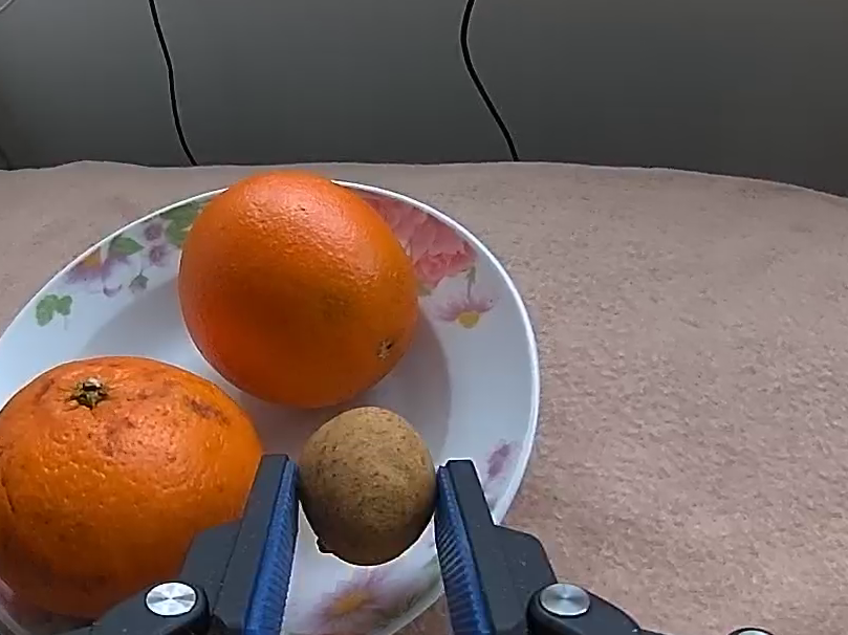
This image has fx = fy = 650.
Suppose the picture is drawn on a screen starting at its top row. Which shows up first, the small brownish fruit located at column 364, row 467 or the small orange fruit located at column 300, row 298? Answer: the small orange fruit
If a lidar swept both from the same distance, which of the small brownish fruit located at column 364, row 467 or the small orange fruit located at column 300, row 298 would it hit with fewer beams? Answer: the small brownish fruit
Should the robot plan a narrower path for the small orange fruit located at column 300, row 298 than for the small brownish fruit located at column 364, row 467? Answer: no
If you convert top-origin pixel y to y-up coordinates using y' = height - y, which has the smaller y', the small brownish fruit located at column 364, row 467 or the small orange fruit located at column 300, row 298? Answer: the small brownish fruit
